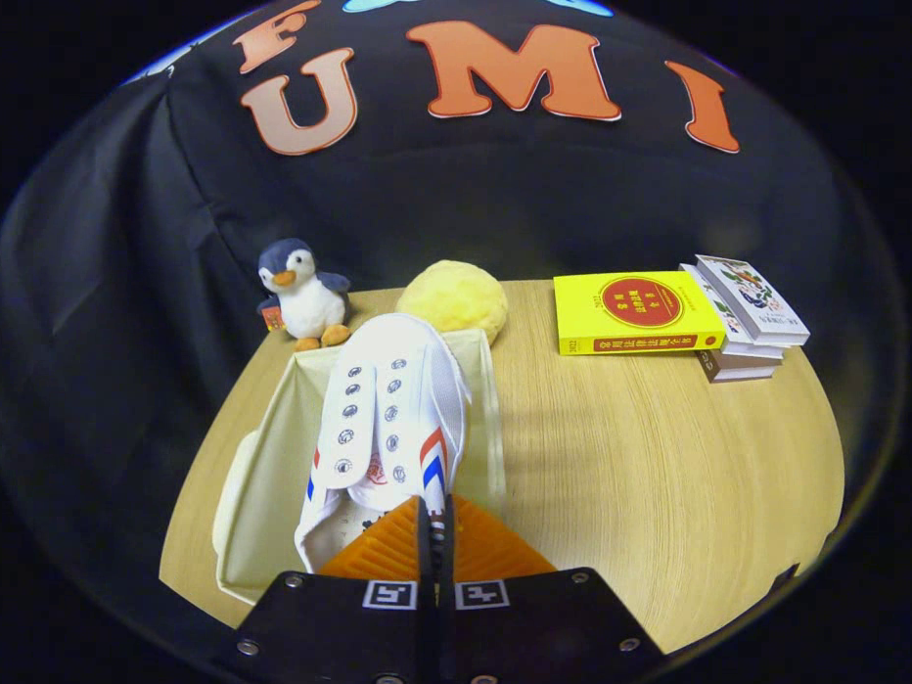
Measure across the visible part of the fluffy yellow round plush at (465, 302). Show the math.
Actual size: about 14.6 cm
Edges: (414, 279), (505, 320)
Apparent size = sqrt((505 - 414)^2 + (320 - 279)^2) = 100 px
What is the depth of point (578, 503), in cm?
28.8
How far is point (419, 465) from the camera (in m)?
0.142
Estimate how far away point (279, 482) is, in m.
0.243
